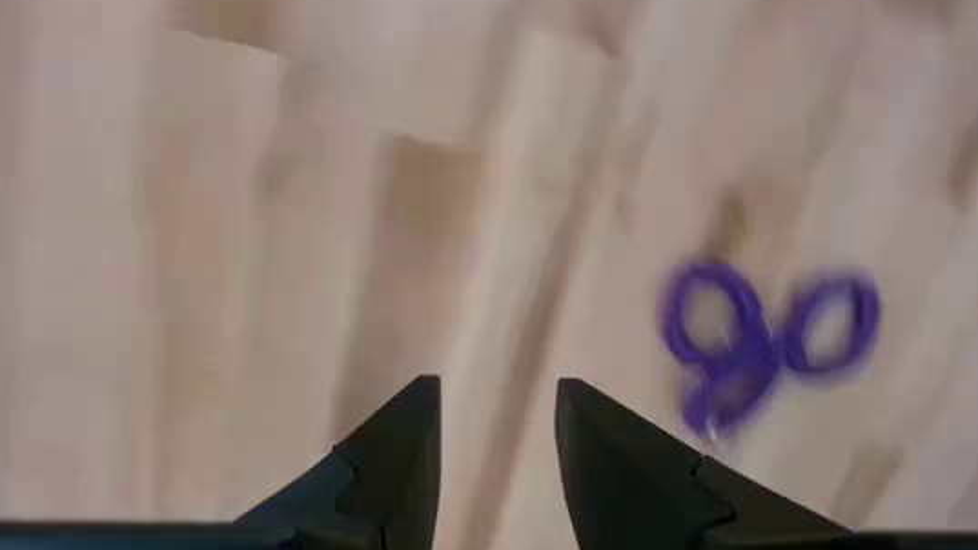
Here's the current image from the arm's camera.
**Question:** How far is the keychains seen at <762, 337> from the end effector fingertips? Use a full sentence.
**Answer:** The gap between the jaw tips and the keychains seen at <762, 337> is about 0.206 metres.

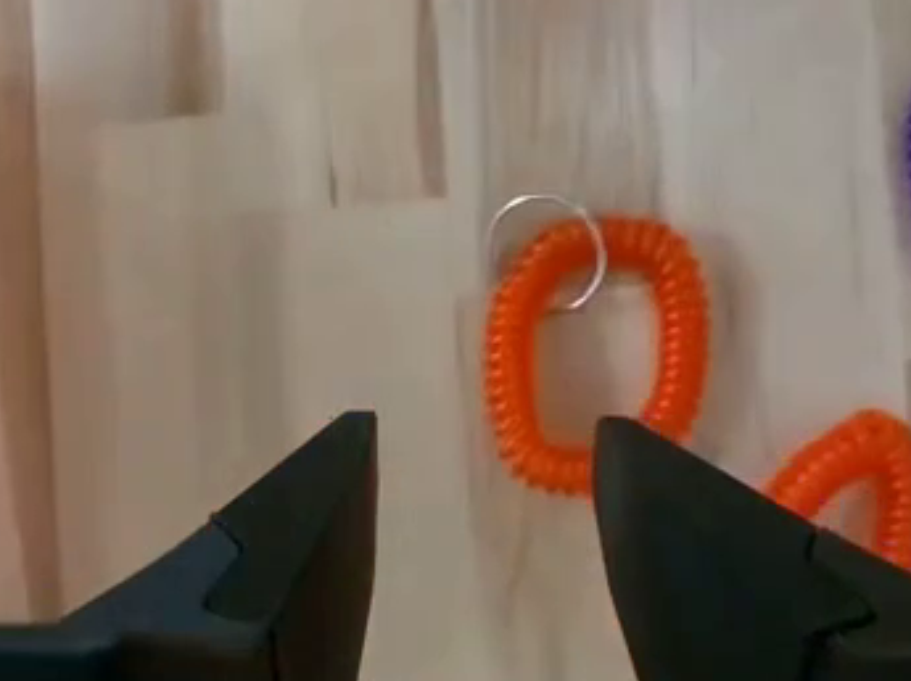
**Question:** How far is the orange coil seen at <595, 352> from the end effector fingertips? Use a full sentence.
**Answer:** The gap between the jaw tips and the orange coil seen at <595, 352> is about 0.067 metres.

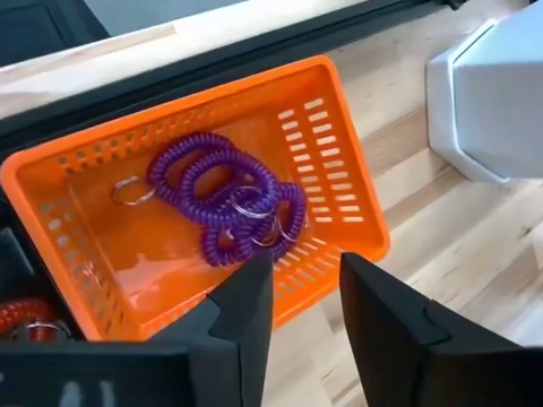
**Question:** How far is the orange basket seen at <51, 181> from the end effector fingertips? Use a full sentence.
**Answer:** The gap between the jaw tips and the orange basket seen at <51, 181> is about 0.125 metres.

